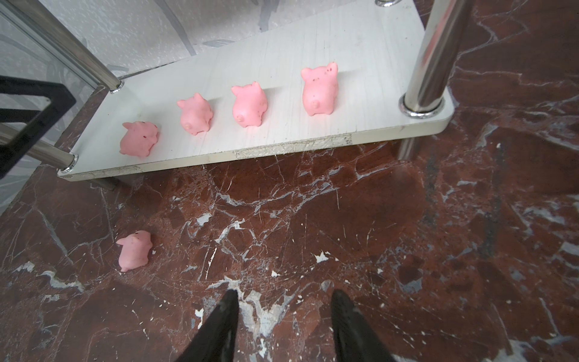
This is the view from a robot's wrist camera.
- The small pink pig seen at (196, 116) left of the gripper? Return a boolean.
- True
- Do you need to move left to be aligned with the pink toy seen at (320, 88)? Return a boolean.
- False
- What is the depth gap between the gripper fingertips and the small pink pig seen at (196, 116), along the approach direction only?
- 16.6 cm.
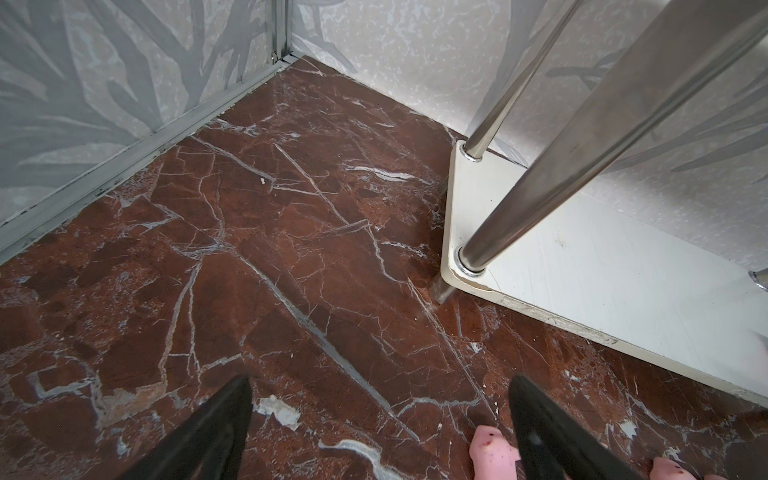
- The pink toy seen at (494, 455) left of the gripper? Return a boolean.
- False
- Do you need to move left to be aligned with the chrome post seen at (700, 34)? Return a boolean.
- False
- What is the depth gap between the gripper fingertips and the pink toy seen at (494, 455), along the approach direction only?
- 4.9 cm.
